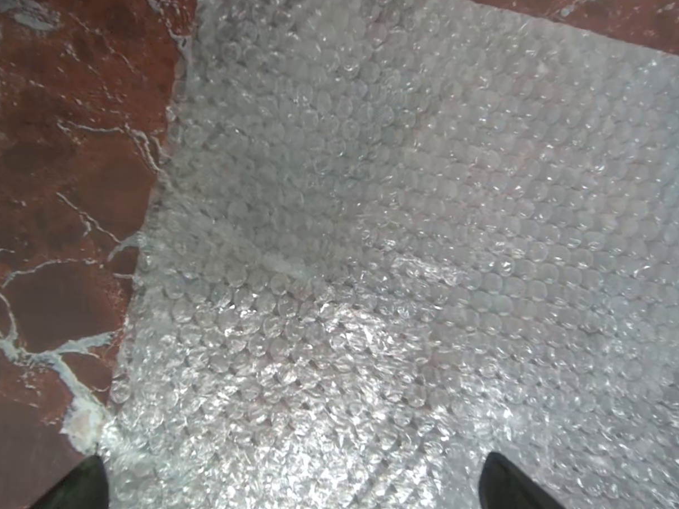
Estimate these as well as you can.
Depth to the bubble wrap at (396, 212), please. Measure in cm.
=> around 18.9 cm
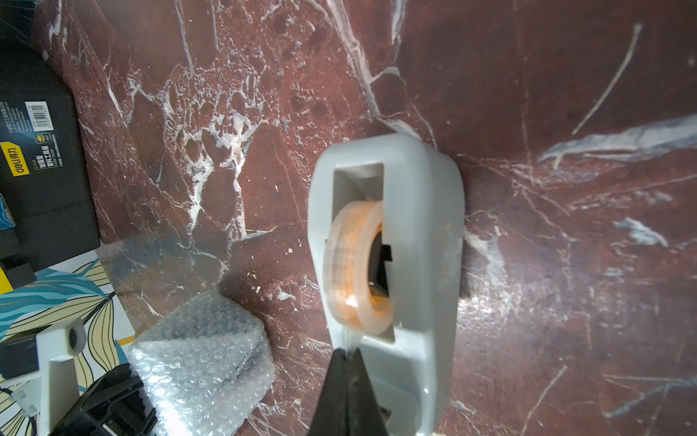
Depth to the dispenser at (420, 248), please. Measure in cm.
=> around 8.8 cm
